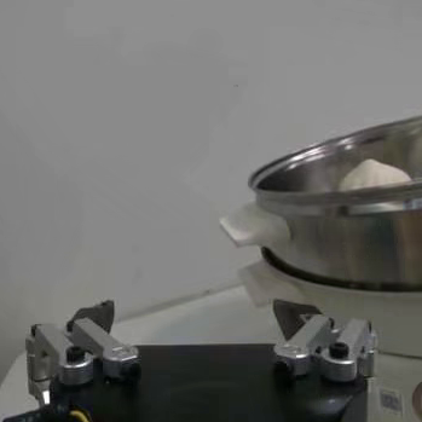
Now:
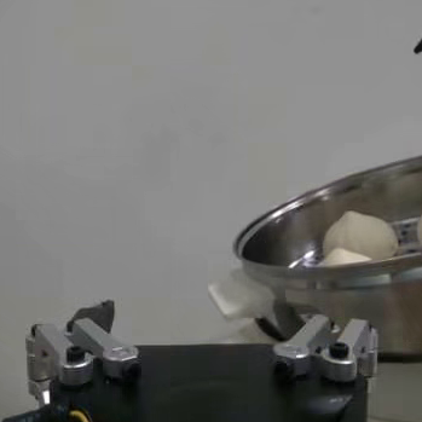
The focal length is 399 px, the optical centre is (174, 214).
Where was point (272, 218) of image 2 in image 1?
[291, 161]
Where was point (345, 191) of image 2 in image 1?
[368, 142]
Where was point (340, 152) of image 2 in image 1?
[364, 110]
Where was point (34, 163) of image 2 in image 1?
[51, 93]
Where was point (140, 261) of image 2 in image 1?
[150, 202]
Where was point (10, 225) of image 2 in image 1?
[23, 154]
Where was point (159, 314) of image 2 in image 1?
[164, 257]
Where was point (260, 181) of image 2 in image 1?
[278, 132]
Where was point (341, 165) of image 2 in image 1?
[364, 122]
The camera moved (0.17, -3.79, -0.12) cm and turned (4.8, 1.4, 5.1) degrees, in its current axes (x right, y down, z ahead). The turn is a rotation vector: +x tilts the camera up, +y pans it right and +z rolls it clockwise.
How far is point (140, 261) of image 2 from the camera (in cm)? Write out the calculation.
In image 1: (150, 202)
Lens distortion: small
Without the rotation = (150, 202) rotated by (-4.8, -1.4, -5.1) degrees = (141, 238)
Disparity in y = 238 − 261 = -23 px
Pixels from centre = 238 − 214 = 24 px
Depth = (focal length × move down − pixels from centre × move ahead) / disparity = (399 × (-3.79) − 24 × (-0.12)) / (-23) = (-1512.21 − (-2.88)) / (-23) = -1509.33 / (-23) = 65.6 cm
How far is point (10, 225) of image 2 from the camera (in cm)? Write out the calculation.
In image 1: (23, 154)
Lens distortion: small
Without the rotation = (23, 154) rotated by (-4.8, -1.4, -5.1) degrees = (10, 201)
Disparity in y = 201 − 225 = -24 px
Pixels from centre = 201 − 214 = -13 px
Depth = (focal length × move down − pixels from centre × move ahead) / disparity = (399 × (-3.79) − (-13) × (-0.12)) / (-24) = (-1512.21 − 1.56) / (-24) = -1513.77 / (-24) = 63.1 cm
